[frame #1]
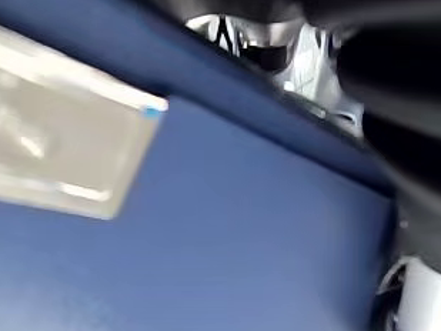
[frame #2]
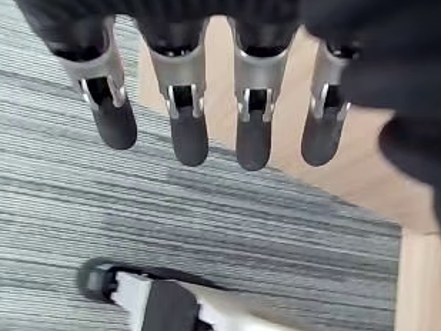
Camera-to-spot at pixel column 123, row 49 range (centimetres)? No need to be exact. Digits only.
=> 62
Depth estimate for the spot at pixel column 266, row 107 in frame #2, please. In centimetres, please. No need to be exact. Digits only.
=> 17
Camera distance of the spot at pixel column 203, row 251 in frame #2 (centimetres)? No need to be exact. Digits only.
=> 58
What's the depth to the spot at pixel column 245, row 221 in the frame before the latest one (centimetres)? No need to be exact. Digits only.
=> 8
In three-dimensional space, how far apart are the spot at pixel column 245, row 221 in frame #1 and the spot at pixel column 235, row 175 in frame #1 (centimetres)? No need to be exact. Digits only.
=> 1
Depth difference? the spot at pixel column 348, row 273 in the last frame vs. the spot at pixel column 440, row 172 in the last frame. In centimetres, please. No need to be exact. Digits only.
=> 56
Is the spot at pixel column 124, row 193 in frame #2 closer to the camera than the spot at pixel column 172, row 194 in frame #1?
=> No.
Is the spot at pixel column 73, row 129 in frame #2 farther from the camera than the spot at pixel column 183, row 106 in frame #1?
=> Yes.
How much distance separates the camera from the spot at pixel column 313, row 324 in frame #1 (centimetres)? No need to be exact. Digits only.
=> 9
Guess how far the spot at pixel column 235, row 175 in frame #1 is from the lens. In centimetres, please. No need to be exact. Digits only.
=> 8
